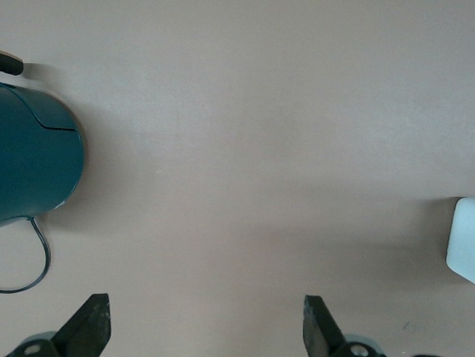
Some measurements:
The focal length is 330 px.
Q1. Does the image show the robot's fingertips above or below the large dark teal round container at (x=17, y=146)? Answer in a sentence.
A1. In the image, the robot's fingertips are below the large dark teal round container at (x=17, y=146).

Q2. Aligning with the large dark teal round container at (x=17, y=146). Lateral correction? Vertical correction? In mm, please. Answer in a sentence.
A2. Slide 262 mm to the left and 98 mm up.

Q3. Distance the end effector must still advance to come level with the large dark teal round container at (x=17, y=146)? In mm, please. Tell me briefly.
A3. Around 269 mm forward.

